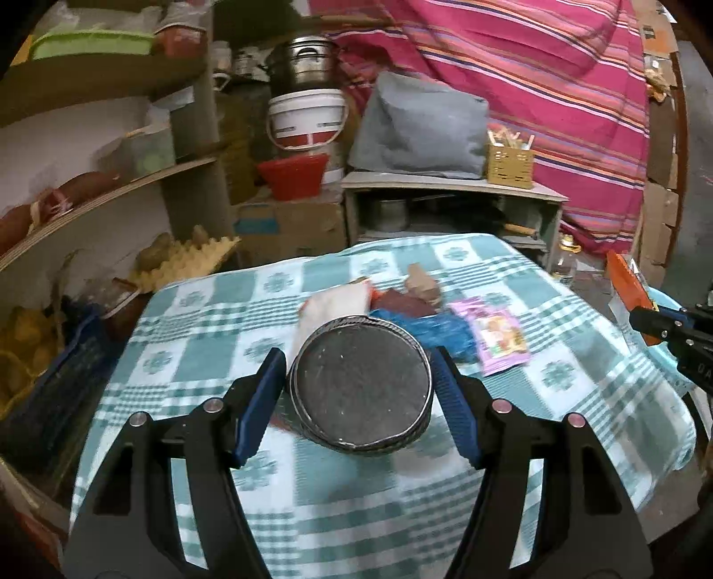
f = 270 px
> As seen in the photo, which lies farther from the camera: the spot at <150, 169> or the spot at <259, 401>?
the spot at <150, 169>
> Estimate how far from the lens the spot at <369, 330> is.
11.2 cm
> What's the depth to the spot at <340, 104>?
87.9 cm
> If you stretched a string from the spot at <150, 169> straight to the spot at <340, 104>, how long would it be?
71.0 cm
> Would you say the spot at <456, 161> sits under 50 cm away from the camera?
no
